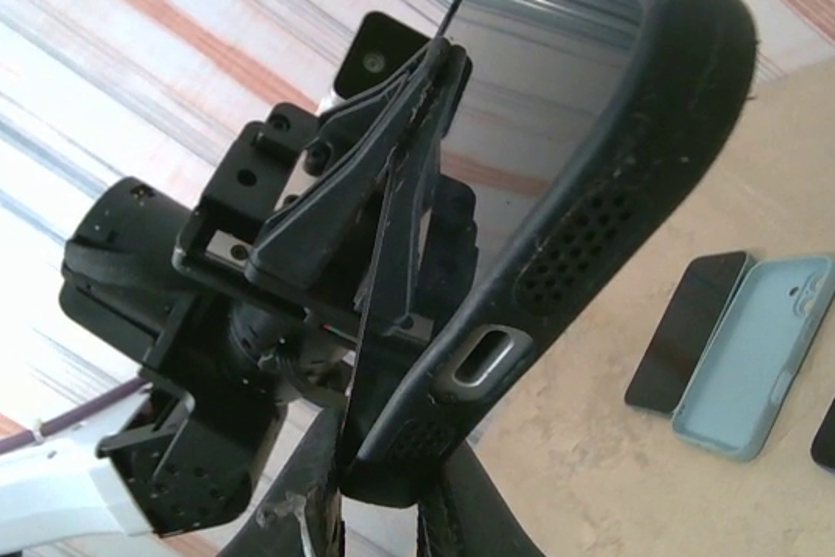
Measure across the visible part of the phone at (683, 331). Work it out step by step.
Actual span: about 14.6 cm
Edges: (643, 409), (725, 253)
Span in the image = sqrt((725 - 643)^2 + (409 - 253)^2) = 176 px
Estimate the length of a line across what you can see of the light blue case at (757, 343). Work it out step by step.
Actual span: about 15.1 cm
Edges: (709, 447), (798, 258)
Span in the image = sqrt((798 - 709)^2 + (447 - 258)^2) = 209 px
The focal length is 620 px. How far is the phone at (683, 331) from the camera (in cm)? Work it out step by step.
Distance = focal length * actual span / span in the image = 620 * 14.6 / 176 = 51.4 cm
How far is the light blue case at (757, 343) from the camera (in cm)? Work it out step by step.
Distance = focal length * actual span / span in the image = 620 * 15.1 / 209 = 44.8 cm
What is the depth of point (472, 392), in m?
0.070
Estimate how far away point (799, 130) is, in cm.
53.8
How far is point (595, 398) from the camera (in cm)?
56.6
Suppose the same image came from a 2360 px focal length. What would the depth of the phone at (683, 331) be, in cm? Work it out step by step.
Distance = focal length * actual span / span in the image = 2360 * 14.6 / 176 = 195.8 cm
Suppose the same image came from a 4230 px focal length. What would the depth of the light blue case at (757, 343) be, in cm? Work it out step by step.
Distance = focal length * actual span / span in the image = 4230 * 15.1 / 209 = 305.6 cm
